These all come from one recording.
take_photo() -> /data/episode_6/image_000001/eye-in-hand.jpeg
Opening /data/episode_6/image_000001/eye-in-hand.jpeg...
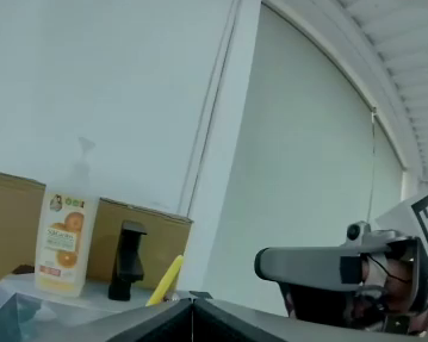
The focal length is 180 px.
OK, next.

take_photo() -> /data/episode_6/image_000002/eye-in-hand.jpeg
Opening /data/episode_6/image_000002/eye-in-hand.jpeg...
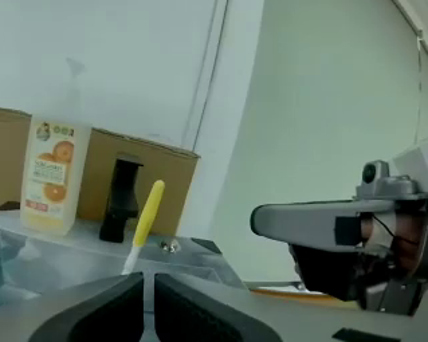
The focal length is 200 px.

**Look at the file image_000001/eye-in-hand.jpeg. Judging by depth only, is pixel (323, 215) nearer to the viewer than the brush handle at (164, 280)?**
no

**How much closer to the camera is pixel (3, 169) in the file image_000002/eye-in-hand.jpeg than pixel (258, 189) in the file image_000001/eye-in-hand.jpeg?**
55.8 centimeters

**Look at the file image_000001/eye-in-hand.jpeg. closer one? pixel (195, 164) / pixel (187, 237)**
pixel (187, 237)

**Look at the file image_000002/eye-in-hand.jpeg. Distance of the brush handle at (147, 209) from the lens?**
21.1 centimeters

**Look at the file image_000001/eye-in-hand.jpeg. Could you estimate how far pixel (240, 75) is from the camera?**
66.0 centimeters

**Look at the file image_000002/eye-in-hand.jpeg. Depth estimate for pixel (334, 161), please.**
98.0 centimeters

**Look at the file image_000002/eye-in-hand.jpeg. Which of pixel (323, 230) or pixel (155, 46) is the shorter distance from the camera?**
pixel (323, 230)

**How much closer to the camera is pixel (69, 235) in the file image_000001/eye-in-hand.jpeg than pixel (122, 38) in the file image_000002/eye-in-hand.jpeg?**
15.9 centimeters

